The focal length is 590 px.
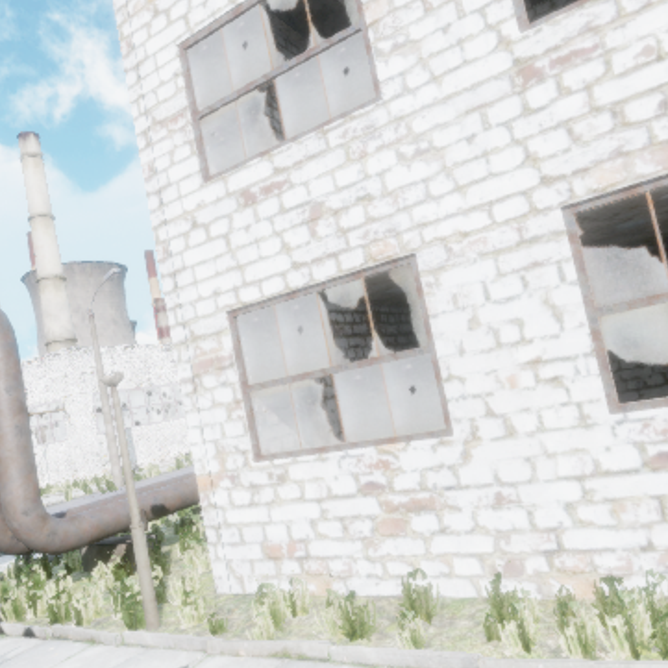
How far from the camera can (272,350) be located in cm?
1041

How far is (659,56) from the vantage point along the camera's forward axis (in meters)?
5.63

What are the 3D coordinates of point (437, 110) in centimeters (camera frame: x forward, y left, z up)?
(670, -115, 249)

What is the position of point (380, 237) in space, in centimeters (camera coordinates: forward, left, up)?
(706, -54, 113)

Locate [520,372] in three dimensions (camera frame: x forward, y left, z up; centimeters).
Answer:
(628, -196, -42)

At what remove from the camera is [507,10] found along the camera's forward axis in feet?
20.7

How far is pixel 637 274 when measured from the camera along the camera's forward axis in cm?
1405

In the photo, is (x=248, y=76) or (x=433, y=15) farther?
(x=248, y=76)

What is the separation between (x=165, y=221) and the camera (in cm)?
881

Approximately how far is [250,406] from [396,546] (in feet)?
8.82

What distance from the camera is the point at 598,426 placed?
5913 mm

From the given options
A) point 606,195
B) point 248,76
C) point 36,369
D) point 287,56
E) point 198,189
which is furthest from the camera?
point 36,369

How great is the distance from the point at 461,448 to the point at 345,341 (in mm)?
6336

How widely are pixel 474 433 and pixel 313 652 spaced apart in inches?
110

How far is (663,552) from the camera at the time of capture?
565cm

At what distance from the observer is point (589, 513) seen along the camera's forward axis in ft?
19.6

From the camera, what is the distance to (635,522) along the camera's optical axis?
5760 millimetres

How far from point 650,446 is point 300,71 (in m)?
11.4

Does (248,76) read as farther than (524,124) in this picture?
Yes

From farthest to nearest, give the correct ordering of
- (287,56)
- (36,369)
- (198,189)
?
1. (36,369)
2. (287,56)
3. (198,189)

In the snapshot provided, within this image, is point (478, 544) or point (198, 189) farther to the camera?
point (198, 189)

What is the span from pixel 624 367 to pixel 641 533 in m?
9.39

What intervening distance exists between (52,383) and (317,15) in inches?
1113
